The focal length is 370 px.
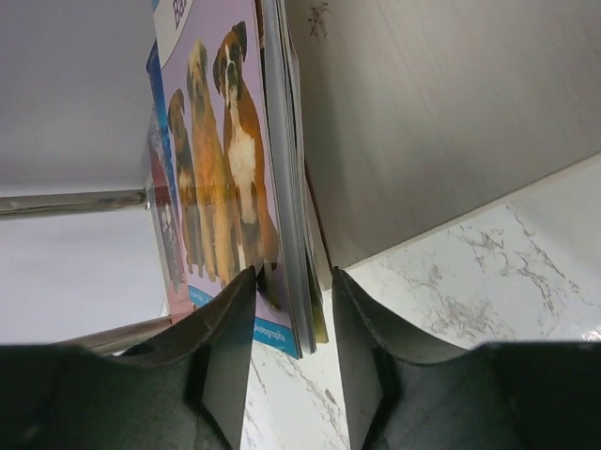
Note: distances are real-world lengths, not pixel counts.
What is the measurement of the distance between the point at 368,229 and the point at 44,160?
14.35 inches

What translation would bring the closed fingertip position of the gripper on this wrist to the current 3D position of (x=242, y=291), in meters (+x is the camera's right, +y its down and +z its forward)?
(-0.016, 0.000, -0.031)

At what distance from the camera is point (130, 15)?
289mm

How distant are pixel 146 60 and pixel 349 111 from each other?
0.814ft

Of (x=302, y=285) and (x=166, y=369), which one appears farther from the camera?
(x=302, y=285)

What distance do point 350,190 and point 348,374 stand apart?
83mm

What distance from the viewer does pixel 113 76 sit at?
32.5 cm

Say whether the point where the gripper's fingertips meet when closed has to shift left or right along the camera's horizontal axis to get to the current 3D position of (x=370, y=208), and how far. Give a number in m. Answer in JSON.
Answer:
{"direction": "right", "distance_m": 0.032}

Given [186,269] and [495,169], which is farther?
[186,269]

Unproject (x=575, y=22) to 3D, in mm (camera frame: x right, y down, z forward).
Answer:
(68, -50, 90)

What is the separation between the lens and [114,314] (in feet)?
2.153

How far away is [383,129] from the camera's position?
14.3 centimetres

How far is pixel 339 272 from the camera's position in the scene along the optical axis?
13.9 cm

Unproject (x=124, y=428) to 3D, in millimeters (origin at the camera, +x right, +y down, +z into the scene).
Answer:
(-21, 25, 44)

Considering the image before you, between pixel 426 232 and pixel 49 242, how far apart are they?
19.02 inches

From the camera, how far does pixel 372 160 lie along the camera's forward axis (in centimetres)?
14.9

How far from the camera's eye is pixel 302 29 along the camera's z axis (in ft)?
0.578

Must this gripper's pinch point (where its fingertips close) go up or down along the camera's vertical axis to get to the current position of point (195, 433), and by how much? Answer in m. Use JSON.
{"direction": "down", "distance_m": 0.018}

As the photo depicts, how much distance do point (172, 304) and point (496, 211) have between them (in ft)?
1.085

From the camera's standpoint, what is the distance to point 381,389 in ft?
0.207

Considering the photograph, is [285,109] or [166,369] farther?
[285,109]

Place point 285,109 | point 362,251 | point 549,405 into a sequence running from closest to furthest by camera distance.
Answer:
point 549,405 → point 285,109 → point 362,251

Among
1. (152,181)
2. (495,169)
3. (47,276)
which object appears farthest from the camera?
(47,276)

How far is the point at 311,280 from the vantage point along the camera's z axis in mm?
143

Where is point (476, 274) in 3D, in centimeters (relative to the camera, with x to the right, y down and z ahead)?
(9.1, 2.5, 18.6)

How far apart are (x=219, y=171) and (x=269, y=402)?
30.2cm

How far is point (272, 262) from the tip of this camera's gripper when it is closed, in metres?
0.011
